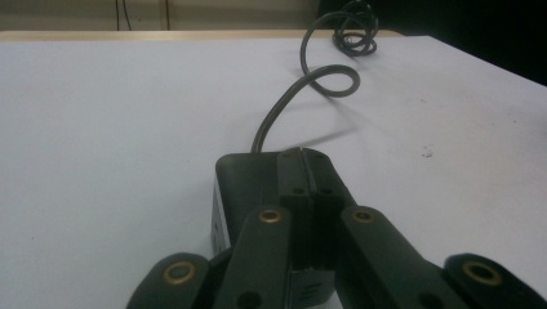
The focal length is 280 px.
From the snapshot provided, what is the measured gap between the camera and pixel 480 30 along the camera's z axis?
888 mm

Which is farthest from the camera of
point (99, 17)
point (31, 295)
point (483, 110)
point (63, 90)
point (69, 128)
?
point (99, 17)

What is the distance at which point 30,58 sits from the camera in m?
0.28

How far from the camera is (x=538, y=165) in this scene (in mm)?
299

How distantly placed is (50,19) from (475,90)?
147.9cm

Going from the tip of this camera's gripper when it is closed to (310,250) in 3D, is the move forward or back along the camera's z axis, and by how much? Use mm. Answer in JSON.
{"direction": "back", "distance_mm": 29}

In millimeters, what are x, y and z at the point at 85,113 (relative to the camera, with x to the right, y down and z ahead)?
(-159, -35, 235)

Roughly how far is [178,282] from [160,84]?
0.890 ft

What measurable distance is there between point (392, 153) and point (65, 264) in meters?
0.26

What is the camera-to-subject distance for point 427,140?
0.30 metres

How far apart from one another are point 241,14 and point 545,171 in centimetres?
154.6

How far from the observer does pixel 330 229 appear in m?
0.08

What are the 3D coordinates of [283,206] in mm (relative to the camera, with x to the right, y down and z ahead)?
(3, 16, 84)

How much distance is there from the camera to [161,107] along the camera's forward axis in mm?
260

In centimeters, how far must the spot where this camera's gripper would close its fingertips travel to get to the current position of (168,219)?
10.2

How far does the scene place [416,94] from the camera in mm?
383

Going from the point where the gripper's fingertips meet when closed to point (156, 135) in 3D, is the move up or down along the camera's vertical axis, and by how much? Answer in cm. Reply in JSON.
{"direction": "up", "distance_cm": 2.3}

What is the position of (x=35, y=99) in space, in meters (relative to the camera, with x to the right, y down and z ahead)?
(-0.204, -0.047, 0.238)

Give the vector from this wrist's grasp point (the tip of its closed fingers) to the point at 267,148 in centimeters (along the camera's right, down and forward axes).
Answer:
(-1.5, -1.3, 12.8)

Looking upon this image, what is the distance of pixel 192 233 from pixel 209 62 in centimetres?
24.1

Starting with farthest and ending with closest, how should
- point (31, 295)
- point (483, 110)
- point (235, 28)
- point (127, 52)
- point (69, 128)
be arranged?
point (235, 28) → point (483, 110) → point (127, 52) → point (69, 128) → point (31, 295)

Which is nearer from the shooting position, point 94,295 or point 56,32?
point 94,295

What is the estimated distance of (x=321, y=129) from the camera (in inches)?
10.91

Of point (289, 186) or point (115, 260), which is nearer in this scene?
point (289, 186)

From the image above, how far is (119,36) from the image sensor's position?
1.328 ft

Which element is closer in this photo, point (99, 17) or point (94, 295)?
point (94, 295)

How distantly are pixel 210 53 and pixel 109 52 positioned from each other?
4.63 inches
